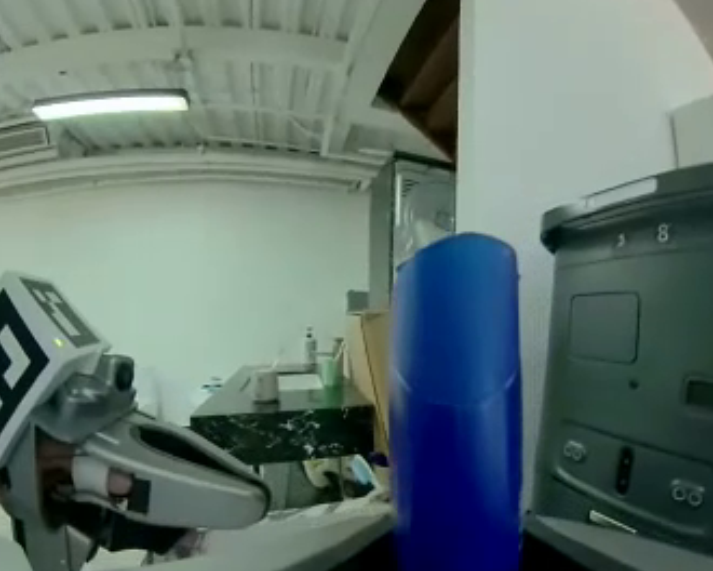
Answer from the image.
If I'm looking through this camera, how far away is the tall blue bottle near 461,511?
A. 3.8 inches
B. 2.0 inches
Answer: B
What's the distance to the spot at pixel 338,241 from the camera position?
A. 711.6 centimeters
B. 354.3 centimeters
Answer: B
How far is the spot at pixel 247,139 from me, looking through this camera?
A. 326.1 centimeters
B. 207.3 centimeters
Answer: A
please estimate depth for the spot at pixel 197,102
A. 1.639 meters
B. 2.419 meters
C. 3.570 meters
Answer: B
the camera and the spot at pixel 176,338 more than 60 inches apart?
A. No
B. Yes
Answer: B
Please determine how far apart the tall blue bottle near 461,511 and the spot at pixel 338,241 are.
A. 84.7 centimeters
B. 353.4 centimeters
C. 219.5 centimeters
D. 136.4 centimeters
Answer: B
